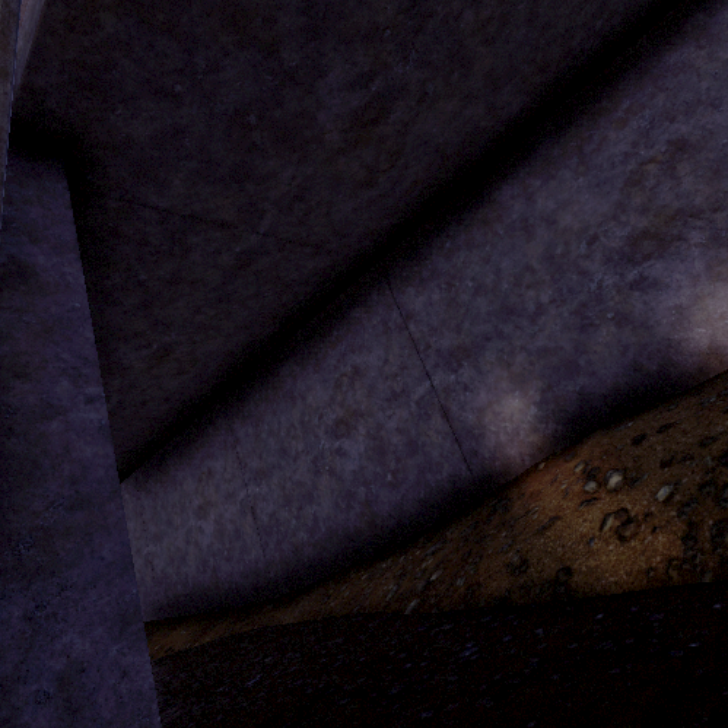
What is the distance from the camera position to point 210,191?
3.75 m

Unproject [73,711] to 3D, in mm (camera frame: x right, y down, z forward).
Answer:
(-1108, 1320, 1836)

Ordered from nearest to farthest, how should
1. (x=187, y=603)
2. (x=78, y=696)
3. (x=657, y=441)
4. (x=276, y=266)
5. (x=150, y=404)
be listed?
(x=78, y=696) → (x=657, y=441) → (x=276, y=266) → (x=150, y=404) → (x=187, y=603)

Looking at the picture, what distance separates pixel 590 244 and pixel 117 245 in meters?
4.16

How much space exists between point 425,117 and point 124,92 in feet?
7.50

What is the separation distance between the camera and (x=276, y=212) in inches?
168

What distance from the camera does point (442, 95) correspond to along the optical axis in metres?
3.69

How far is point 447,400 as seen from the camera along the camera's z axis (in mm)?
5178

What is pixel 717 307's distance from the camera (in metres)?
3.59

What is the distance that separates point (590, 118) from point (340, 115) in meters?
2.34

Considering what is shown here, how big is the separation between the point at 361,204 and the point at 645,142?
253 centimetres

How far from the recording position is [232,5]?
2.54 metres

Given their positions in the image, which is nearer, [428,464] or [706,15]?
[706,15]

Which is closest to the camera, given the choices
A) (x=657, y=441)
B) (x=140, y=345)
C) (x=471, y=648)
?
(x=471, y=648)

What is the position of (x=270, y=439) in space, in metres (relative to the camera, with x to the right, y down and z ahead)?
(-1.45, 1.16, 7.26)

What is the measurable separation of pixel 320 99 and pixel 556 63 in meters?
2.08

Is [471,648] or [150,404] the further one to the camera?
[150,404]

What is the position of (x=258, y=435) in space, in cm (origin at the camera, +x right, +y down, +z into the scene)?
(-168, 113, 747)

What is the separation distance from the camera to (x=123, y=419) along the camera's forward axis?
751 centimetres

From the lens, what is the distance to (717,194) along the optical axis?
357 centimetres

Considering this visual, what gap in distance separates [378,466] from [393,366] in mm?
1249

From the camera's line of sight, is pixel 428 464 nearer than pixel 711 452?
No

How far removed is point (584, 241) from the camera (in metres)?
4.21
